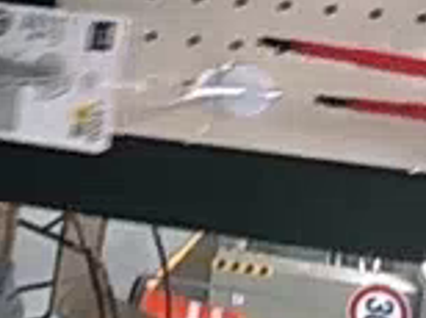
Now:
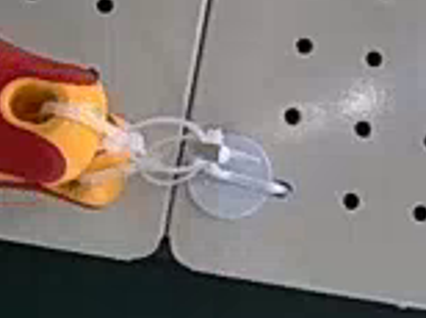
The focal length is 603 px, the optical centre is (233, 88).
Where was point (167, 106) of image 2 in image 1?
out of view
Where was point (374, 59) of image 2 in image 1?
out of view
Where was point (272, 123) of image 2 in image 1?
out of view
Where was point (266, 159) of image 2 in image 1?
out of view
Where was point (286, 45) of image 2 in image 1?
out of view
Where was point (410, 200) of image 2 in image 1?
out of view
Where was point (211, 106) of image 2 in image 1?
out of view
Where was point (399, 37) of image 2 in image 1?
out of view
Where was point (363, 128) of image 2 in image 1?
out of view
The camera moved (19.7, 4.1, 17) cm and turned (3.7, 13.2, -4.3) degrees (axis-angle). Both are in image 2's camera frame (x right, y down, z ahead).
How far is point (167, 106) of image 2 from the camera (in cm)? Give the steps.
In image 1: out of view, so can't triangulate
Depth ≈ 23.8 cm
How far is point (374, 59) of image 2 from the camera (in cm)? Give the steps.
In image 1: out of view, so can't triangulate
Depth ≈ 24.9 cm
